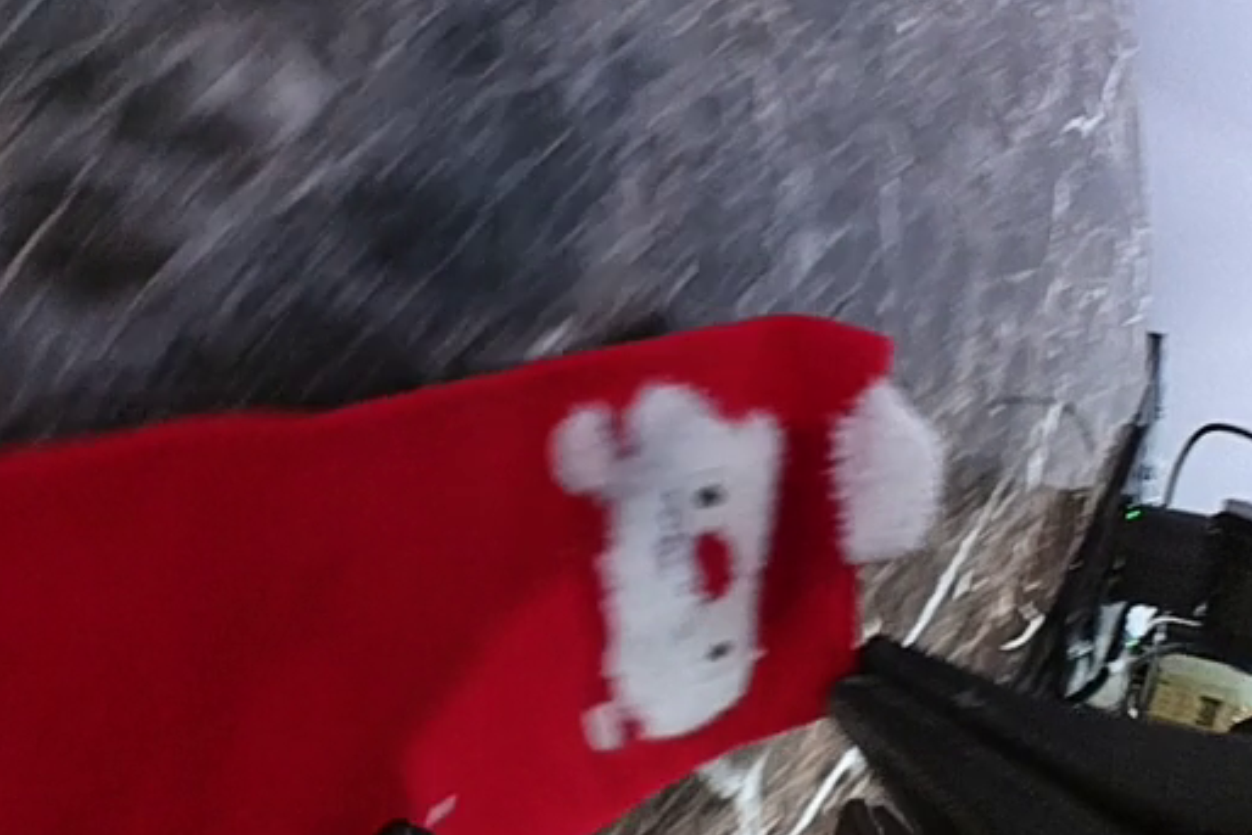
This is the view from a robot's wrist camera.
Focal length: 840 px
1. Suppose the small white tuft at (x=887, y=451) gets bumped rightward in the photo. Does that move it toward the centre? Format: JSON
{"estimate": "no"}
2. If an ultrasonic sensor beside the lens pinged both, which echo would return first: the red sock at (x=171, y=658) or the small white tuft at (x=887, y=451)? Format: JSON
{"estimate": "the red sock"}
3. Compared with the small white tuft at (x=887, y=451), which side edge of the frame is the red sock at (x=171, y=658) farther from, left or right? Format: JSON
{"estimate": "right"}
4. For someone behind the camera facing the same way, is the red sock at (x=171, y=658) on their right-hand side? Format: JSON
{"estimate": "no"}
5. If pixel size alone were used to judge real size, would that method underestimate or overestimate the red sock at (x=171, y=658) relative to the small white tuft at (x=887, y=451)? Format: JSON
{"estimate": "overestimate"}
